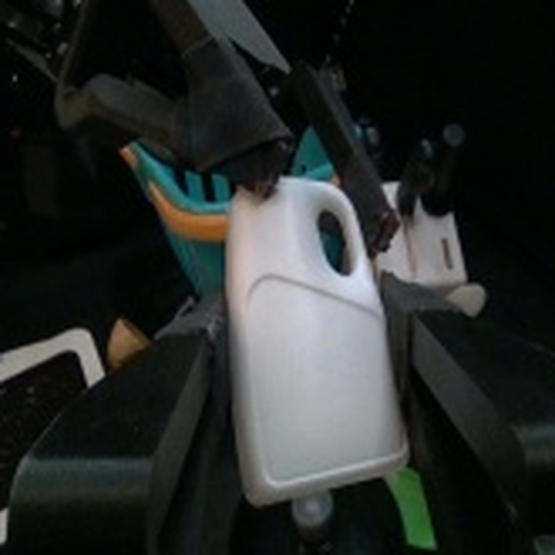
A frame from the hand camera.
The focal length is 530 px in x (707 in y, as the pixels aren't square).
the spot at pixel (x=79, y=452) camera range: 8 centimetres
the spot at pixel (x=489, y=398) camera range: 8 centimetres
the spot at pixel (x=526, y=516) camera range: 7 centimetres
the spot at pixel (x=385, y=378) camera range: 12 centimetres
